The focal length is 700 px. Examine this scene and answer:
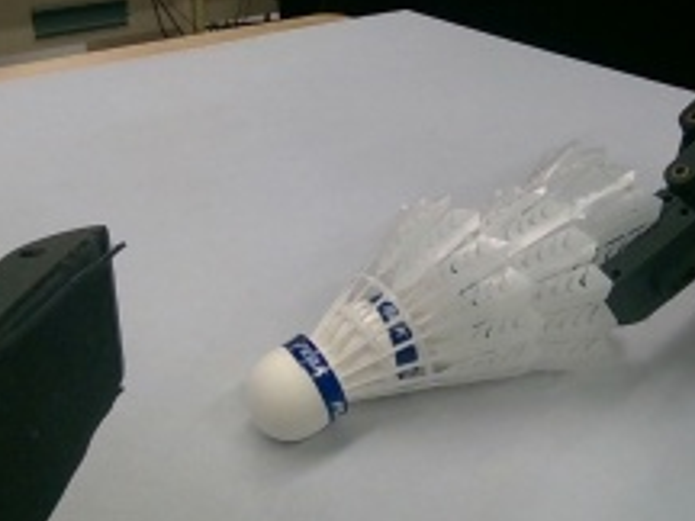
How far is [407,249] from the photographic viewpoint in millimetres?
210

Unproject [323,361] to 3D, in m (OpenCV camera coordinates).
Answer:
(-0.007, 0.028, 0.195)

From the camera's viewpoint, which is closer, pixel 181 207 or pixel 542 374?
pixel 542 374

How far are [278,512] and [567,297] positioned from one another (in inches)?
3.96

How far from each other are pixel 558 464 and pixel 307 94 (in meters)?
0.307

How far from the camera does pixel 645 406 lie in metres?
0.221

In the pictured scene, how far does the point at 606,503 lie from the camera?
191 millimetres

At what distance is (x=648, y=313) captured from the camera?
217 millimetres

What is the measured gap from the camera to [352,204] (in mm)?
326

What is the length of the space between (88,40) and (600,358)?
1.523 m

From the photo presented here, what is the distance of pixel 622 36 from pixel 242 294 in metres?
1.124

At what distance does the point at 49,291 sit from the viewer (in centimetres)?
8.0

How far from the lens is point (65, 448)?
0.272ft

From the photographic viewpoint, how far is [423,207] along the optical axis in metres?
0.217

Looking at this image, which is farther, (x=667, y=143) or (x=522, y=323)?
(x=667, y=143)

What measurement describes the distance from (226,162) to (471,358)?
0.198 m

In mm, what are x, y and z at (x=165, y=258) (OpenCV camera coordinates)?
(-72, -1, 280)

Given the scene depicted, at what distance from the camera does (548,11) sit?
1.280 m

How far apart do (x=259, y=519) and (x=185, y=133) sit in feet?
0.828

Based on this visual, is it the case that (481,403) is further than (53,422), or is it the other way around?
(481,403)

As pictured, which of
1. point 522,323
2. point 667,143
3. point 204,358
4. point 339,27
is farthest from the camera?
point 339,27

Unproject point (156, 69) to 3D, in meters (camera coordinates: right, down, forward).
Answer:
(-0.132, -0.132, 0.475)

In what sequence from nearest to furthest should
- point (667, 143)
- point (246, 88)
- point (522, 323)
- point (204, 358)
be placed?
point (522, 323), point (204, 358), point (667, 143), point (246, 88)
